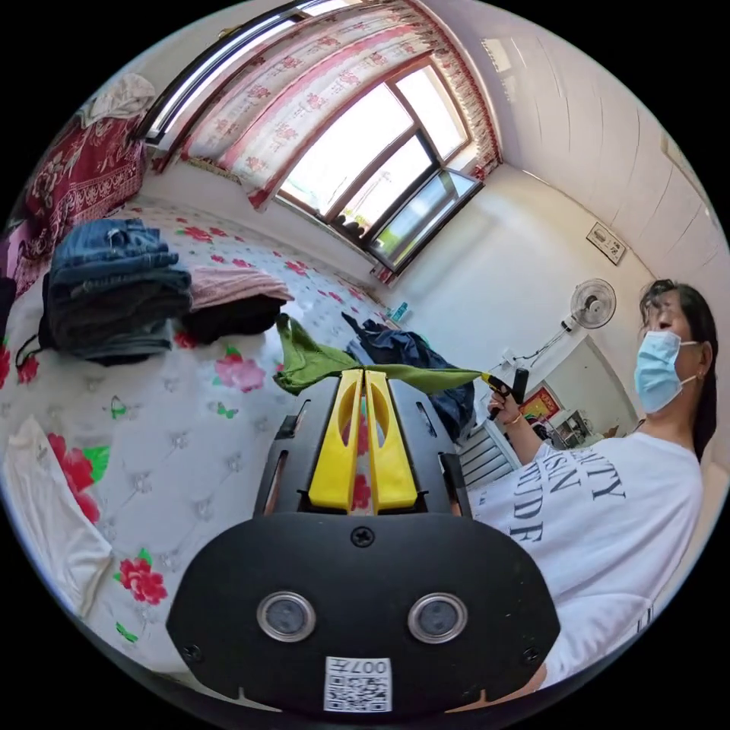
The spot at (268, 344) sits 27 inches from the camera.
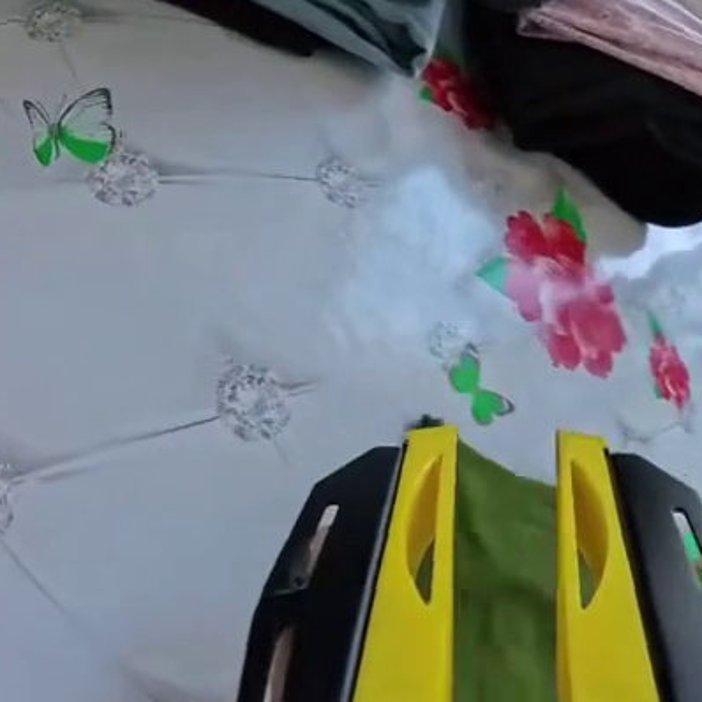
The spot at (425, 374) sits 11 inches from the camera.
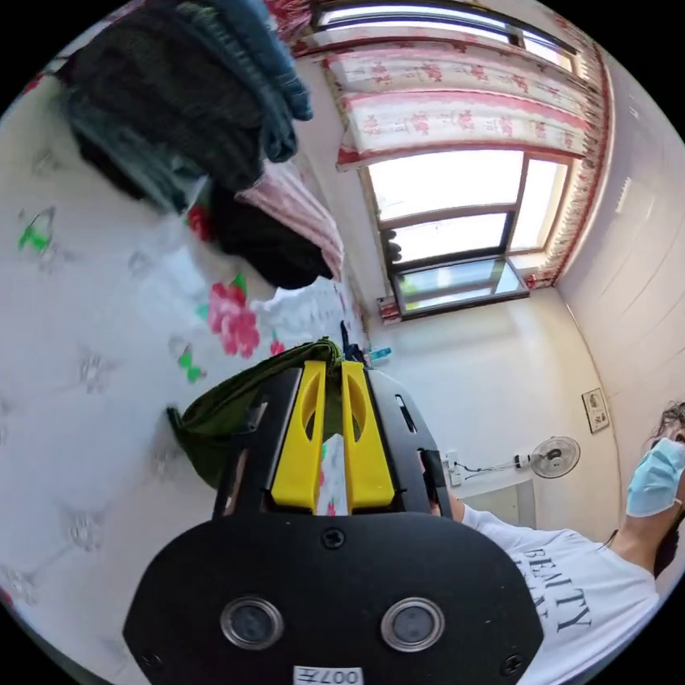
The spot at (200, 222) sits 13 inches from the camera.
